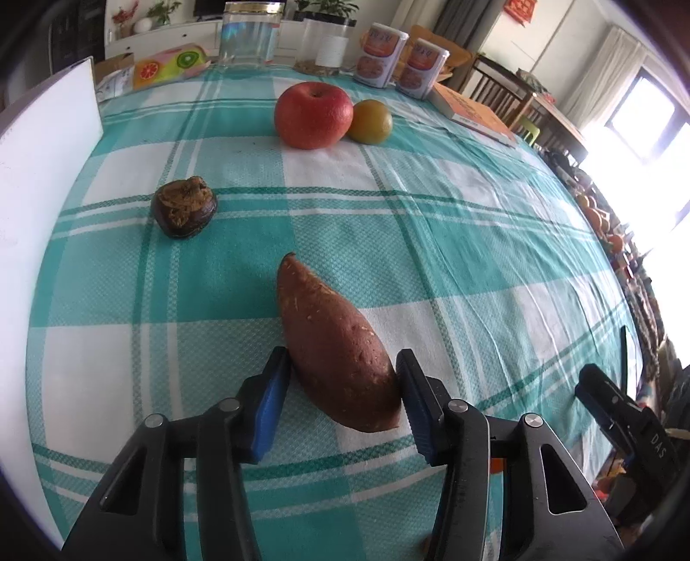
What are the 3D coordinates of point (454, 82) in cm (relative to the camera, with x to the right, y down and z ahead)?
(100.7, -181.4, 170.2)

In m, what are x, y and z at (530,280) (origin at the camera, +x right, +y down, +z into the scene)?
(0.191, -0.005, 0.220)

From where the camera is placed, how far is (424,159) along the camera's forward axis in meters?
0.265

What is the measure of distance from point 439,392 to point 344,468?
64mm

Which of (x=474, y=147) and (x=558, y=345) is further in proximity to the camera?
(x=474, y=147)

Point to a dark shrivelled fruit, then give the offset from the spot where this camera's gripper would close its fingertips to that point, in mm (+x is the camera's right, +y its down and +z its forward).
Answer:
(183, 206), offset (-90, -80, -2)

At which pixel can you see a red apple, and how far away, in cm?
(312, 115), 17.7 cm

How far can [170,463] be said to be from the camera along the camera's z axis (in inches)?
2.05

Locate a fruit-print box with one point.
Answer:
(168,64)

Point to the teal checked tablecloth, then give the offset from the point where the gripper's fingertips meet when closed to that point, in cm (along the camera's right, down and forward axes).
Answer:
(431, 241), offset (7.0, -6.9, 6.6)

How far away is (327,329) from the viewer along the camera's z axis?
0.341 ft

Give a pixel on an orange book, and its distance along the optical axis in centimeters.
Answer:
(474, 112), 40.4 centimeters

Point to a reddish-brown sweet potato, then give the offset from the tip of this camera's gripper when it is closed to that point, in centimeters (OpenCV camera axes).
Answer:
(332,345), offset (-0.3, -1.2, -2.9)

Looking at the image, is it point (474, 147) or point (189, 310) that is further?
point (474, 147)

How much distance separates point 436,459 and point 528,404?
14.7 centimetres

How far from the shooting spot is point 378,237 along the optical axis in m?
0.182

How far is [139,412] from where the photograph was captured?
3.55 inches

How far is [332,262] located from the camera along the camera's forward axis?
0.529 feet

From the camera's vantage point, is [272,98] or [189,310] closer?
[189,310]

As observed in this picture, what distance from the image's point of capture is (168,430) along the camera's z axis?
6.1 cm

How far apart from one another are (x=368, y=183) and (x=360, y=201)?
0.087 feet

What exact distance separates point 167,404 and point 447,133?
44.7 cm

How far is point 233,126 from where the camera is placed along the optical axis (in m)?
0.209
